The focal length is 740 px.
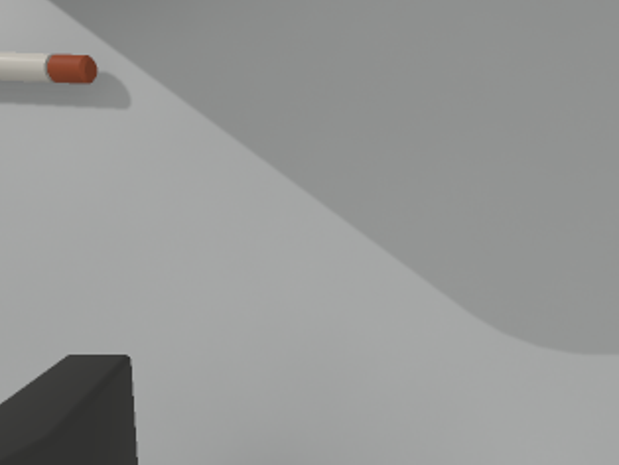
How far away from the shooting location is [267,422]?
0.16 meters

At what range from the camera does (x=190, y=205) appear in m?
0.18

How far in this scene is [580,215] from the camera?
0.16 m

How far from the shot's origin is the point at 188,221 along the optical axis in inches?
7.17

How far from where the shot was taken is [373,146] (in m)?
0.17

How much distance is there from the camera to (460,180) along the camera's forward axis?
166 mm

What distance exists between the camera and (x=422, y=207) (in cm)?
16.6

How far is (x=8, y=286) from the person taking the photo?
19.1cm

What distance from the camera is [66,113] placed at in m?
0.20
